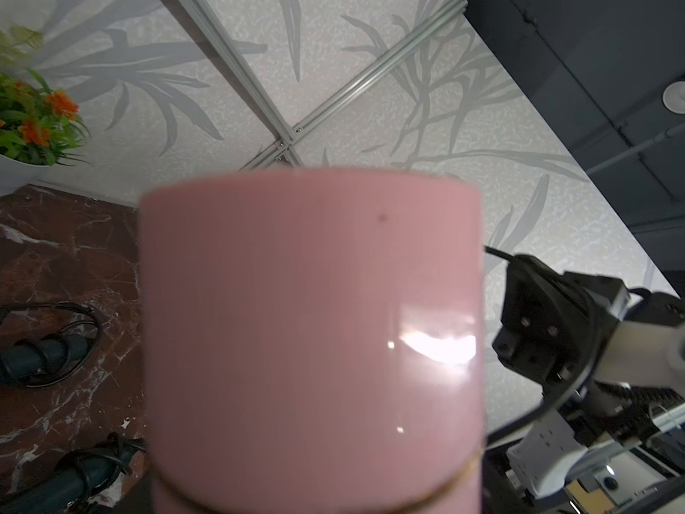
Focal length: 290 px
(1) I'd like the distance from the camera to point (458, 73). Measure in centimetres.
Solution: 79.4 cm
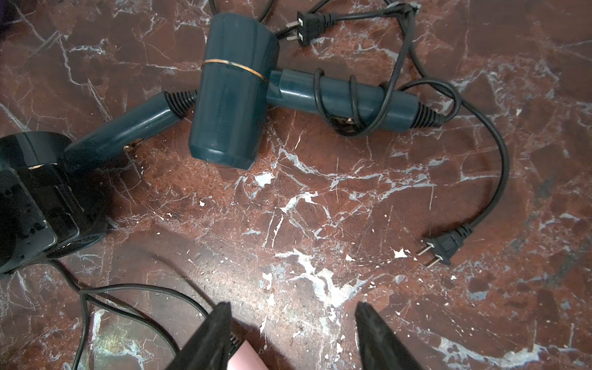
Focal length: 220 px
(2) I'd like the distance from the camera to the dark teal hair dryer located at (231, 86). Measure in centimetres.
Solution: 19.0 cm
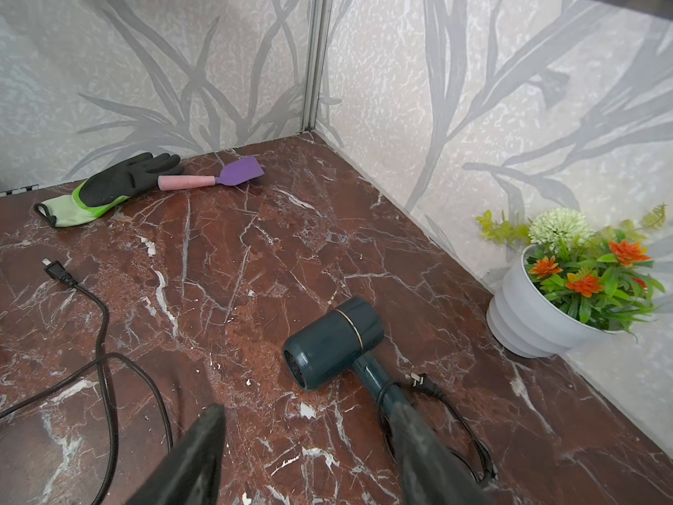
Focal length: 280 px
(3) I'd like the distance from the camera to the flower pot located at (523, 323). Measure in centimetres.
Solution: 40.3 cm
